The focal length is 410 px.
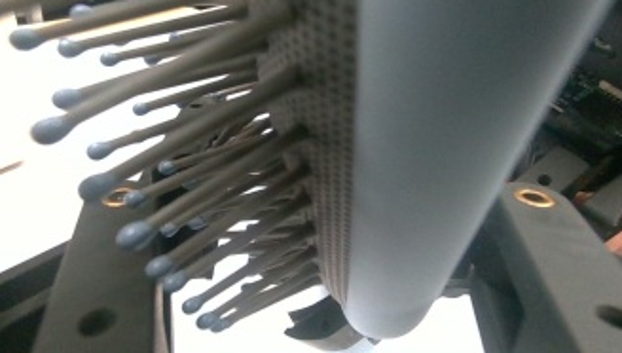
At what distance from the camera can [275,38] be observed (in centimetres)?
5.5

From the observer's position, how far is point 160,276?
61 millimetres

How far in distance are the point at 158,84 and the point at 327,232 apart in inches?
1.51

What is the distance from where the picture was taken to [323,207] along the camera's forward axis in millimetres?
69

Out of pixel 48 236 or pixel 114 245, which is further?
pixel 48 236

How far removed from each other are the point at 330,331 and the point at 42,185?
228mm

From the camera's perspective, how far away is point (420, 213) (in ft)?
0.19

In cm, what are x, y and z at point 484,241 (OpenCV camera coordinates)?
(3.3, 1.3, 8.3)

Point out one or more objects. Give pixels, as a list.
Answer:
- bristles (167, 158)

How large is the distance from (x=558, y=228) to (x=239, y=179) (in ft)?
0.18

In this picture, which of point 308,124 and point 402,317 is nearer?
point 308,124

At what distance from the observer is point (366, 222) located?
0.06 metres

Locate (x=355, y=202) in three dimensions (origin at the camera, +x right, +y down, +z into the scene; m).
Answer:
(0.006, 0.004, 0.061)

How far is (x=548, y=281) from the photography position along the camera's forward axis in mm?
62

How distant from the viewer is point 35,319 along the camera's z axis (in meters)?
0.06

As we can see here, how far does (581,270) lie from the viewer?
6.4 centimetres
